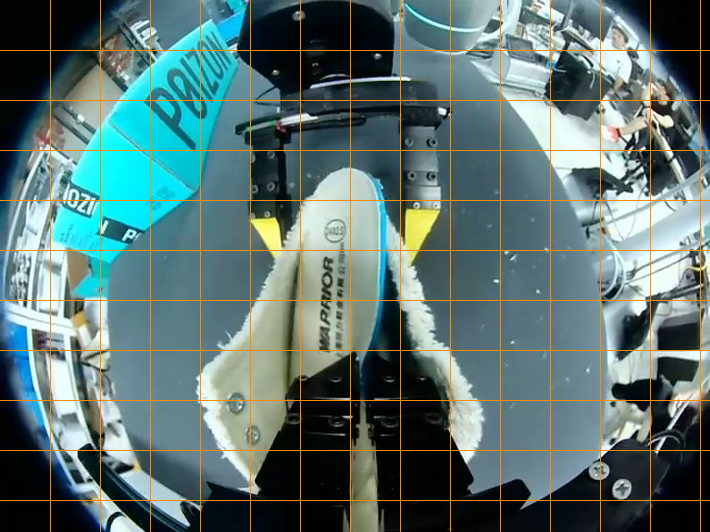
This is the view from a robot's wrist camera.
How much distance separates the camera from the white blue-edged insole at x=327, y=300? 11.3 centimetres.
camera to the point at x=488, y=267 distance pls 15.6 centimetres.
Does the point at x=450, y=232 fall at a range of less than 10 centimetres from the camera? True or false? False.
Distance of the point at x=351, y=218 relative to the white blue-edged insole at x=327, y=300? 4.3 centimetres.
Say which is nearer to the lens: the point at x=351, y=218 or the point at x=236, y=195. The point at x=351, y=218.
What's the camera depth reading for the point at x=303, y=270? 12.0 centimetres.
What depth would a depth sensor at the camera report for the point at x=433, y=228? 16.8 centimetres.
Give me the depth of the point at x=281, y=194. 13.3 centimetres.
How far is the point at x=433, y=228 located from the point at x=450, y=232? 1.4 centimetres.
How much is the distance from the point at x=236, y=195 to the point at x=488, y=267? 23.6 centimetres.
